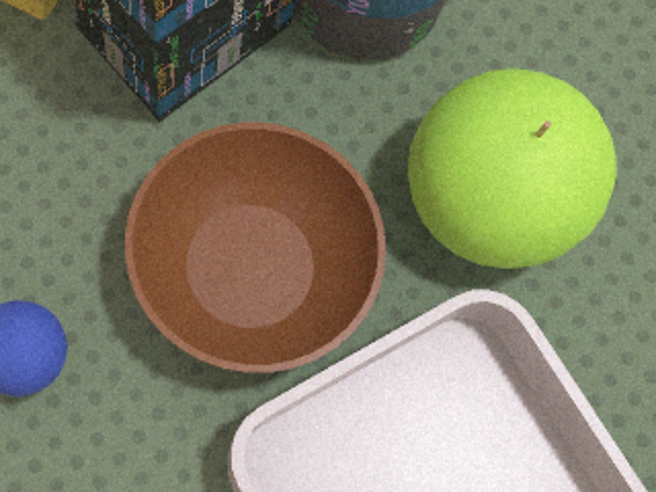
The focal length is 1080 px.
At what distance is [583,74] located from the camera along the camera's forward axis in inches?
20.55

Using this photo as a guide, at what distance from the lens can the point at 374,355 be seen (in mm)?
436

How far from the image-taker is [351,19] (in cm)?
47.0

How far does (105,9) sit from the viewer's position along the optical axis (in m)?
0.44

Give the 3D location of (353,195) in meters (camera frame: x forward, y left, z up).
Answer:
(0.457, -0.010, 0.021)

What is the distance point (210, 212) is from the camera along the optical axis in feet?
1.55

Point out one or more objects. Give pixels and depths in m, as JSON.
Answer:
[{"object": "ball", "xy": [19, 347], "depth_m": 0.412}]

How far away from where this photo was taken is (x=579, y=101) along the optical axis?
0.44 meters

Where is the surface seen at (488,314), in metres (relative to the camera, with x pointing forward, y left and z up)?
(0.465, -0.066, -0.029)

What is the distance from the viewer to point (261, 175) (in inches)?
18.58

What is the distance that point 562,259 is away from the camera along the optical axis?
495 mm
